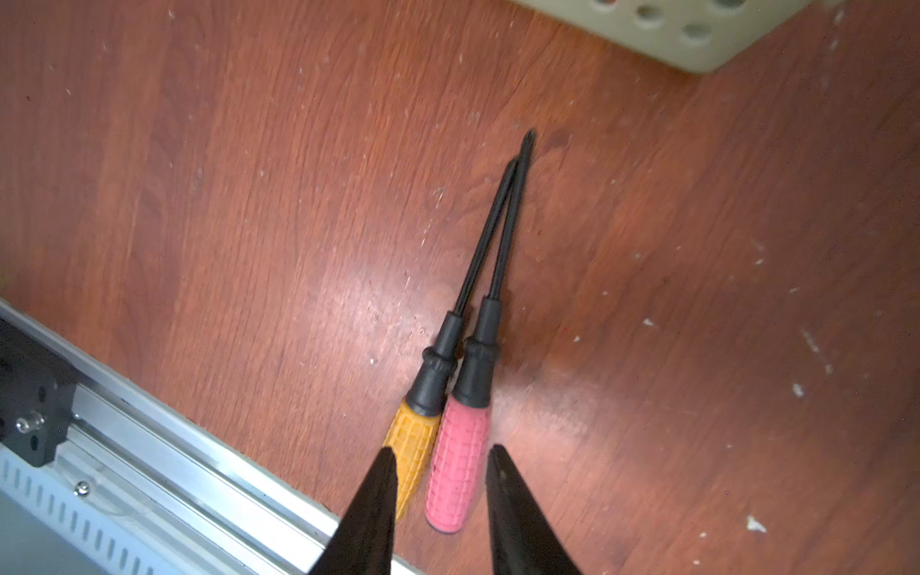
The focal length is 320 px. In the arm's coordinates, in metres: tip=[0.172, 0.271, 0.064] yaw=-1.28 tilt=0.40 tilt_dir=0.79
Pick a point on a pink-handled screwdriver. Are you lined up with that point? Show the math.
Pink-handled screwdriver: at (458, 458)
Spot straight below the gripper: (470, 403)
Gap right in the image ≈ -0.004 m
Gap up in the image ≈ -0.022 m
Image right, in the arm's axes = (cos(yaw), sin(yaw)) = (cos(-1.28), sin(-1.28)) = (0.287, -0.958)
Image up, in the arm's axes = (-sin(yaw), cos(yaw)) = (0.958, 0.287)
Move = gap right · image right + gap up · image up = -0.004 · (0.287, -0.958) + (-0.022) · (0.958, 0.287) = (-0.022, -0.002) m
Target = tip + move = (0.172, 0.271) + (-0.022, -0.002) = (0.150, 0.269) m
Distance to move = √((-0.022)² + (-0.002)²) = 0.022 m
Lined up (within 0.02 m)? 0.022 ≥ 0.02, so no
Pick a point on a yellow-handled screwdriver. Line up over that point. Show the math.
Yellow-handled screwdriver: at (413, 430)
Spot straight below the gripper: (470, 403)
Gap right in the image ≈ -0.024 m
Gap up in the image ≈ -0.014 m
Image right, in the arm's axes = (cos(yaw), sin(yaw)) = (cos(-1.28), sin(-1.28)) = (0.287, -0.958)
Image up, in the arm's axes = (-sin(yaw), cos(yaw)) = (0.958, 0.287)
Move = gap right · image right + gap up · image up = -0.024 · (0.287, -0.958) + (-0.014) · (0.958, 0.287) = (-0.020, 0.019) m
Target = tip + move = (0.172, 0.271) + (-0.020, 0.019) = (0.152, 0.290) m
Distance to move = √((-0.020)² + 0.019²) = 0.028 m
Lined up before moving (within 0.02 m)? 0.028 ≥ 0.02, so no
